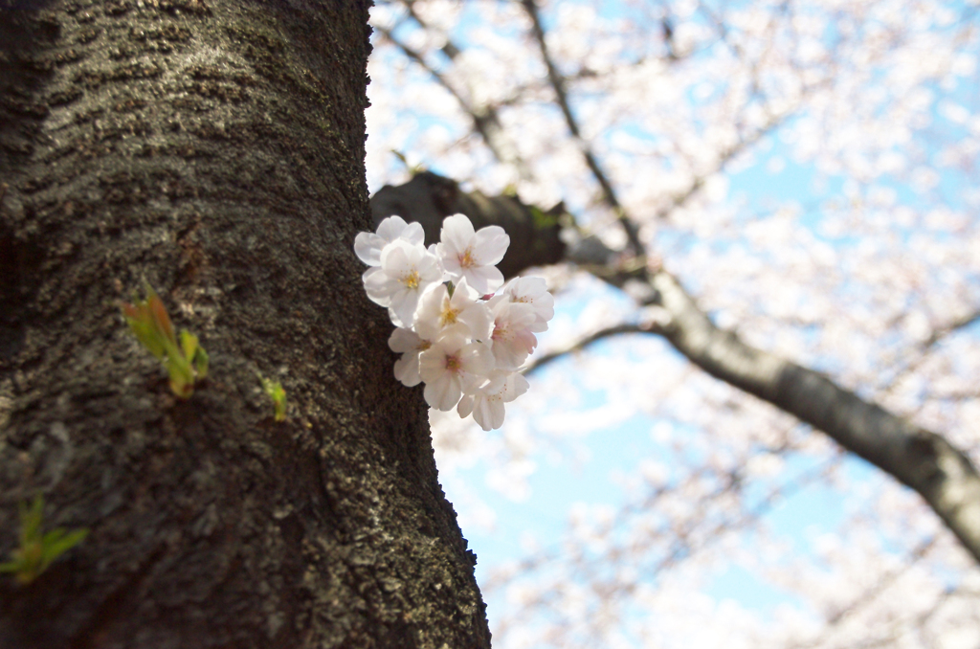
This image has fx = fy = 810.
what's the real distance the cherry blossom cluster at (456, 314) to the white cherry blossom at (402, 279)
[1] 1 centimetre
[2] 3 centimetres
2
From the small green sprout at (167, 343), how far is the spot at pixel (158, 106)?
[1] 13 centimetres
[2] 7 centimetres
1
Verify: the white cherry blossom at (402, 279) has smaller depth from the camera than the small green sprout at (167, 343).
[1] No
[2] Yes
1
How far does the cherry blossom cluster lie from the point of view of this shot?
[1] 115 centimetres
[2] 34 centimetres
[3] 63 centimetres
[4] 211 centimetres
2
